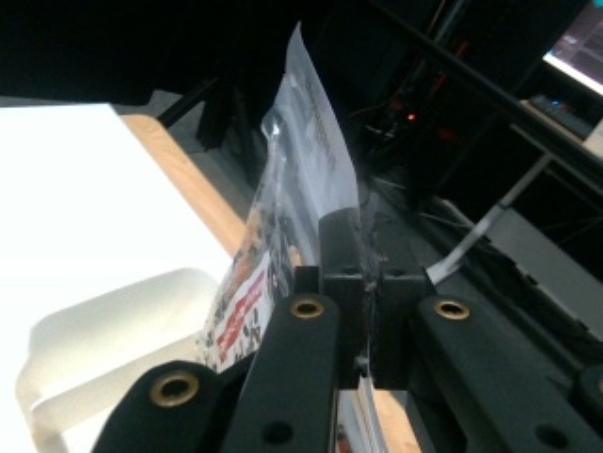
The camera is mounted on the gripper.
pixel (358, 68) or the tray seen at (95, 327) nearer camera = The tray seen at (95, 327)
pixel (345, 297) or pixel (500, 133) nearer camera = Pixel (345, 297)
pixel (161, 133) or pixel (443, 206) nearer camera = Pixel (161, 133)
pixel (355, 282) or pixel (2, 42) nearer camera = Pixel (355, 282)
